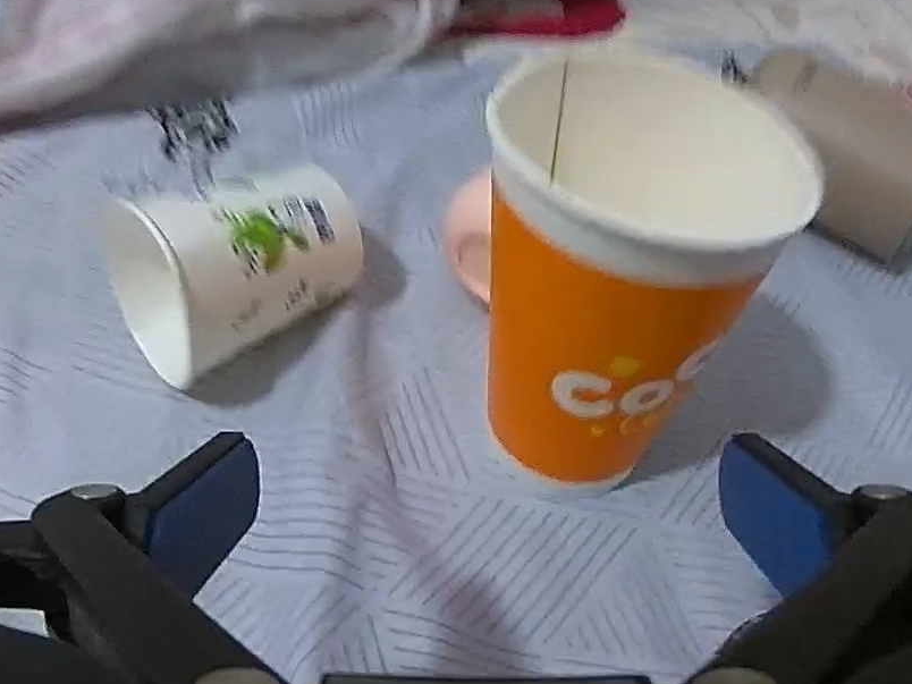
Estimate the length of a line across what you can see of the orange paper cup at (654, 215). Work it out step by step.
Physical size ≈ 11.5 cm
Opposite edges: (654, 55), (655, 431)
Apparent size = sqrt((655 - 654)^2 + (431 - 55)^2) = 376 px
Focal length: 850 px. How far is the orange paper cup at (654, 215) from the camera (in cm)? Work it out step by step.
Depth = focal length * physical size / apparent size = 850 * 11.5 / 376 = 26.0 cm
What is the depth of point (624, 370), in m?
0.229
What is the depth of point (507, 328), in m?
0.243
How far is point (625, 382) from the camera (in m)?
0.235
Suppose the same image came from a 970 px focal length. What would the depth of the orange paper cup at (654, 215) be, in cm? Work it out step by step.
Depth = focal length * physical size / apparent size = 970 * 11.5 / 376 = 29.7 cm
